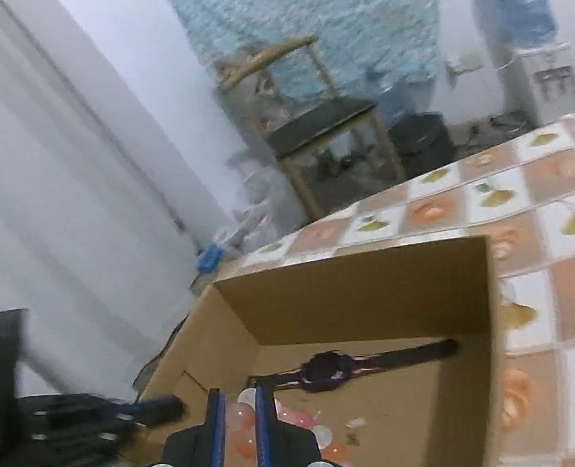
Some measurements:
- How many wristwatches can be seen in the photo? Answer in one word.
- One
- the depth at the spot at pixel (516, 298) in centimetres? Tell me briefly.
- The depth is 32.4 cm.
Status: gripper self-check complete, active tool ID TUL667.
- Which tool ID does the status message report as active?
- Tool ID TUL667
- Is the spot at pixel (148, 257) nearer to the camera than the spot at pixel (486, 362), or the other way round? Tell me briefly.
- Looks like the spot at pixel (486, 362).
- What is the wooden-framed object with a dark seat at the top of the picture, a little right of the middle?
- It is a chair.
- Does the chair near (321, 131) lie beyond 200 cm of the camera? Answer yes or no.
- no
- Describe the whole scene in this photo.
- An open brown box sits on a surface with a checked pattern of white and orange-brown squares, and there are a few items inside it. Dark gripper parts show along the bottom and left edges. The blurry background has pale walls, some furniture and assorted clutter.
